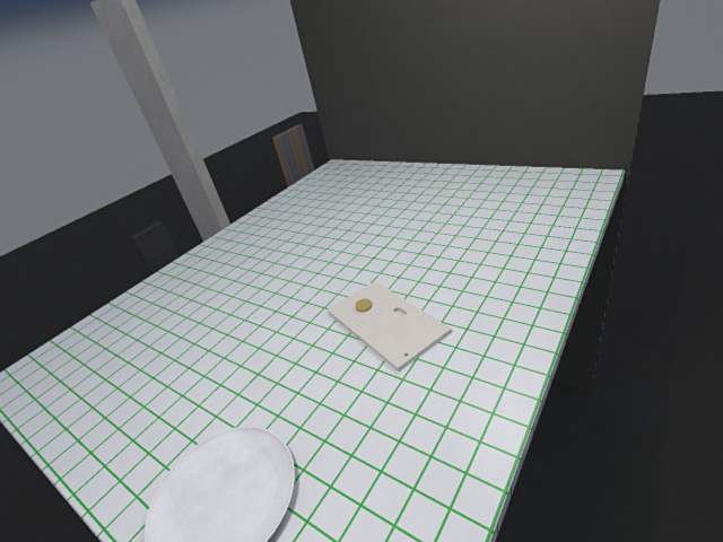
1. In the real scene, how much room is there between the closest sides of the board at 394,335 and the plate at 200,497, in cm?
19.1 centimeters
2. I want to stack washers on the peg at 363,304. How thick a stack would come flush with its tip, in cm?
0.6 centimeters
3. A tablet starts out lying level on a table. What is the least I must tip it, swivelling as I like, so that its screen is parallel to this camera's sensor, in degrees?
57°
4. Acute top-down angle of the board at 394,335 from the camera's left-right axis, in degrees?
54°
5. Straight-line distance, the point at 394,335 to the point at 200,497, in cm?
35.1 centimeters
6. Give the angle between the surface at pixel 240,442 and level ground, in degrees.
20°
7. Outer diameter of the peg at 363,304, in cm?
3.1 centimeters
